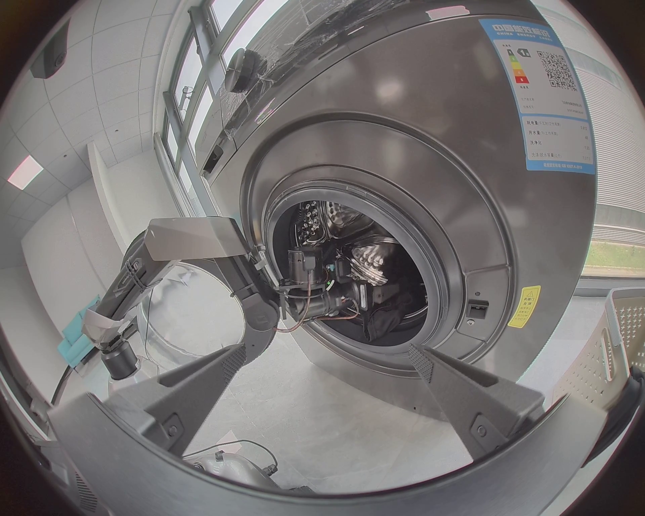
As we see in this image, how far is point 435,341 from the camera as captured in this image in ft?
0.65

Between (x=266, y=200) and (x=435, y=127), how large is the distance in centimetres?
24.0

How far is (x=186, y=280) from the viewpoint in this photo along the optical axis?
0.31m

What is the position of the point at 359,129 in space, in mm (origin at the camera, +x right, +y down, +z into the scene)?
(32, -107, 124)

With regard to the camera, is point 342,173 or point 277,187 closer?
point 342,173

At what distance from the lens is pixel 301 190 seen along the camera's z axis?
8.08 inches

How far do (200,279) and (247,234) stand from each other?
143 millimetres

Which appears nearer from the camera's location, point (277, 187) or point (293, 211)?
point (277, 187)

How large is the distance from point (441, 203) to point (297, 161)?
15.6cm

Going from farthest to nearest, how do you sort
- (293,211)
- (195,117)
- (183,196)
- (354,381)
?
(183,196)
(195,117)
(354,381)
(293,211)

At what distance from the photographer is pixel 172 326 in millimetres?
333

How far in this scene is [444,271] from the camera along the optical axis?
15.0 cm

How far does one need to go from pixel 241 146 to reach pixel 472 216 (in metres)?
0.29

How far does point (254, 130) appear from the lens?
7.20 inches

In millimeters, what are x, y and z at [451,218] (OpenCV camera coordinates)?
(106, -33, 121)

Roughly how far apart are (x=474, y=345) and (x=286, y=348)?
0.78 meters

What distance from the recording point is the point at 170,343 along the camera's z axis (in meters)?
0.34

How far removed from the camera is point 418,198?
0.432 ft

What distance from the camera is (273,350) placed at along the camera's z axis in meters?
0.78

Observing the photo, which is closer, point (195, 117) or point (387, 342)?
point (387, 342)

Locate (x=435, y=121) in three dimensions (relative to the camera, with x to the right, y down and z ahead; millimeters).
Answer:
(78, -94, 87)

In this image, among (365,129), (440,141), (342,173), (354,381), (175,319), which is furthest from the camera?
(354,381)

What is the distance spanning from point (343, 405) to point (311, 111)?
70.7 centimetres
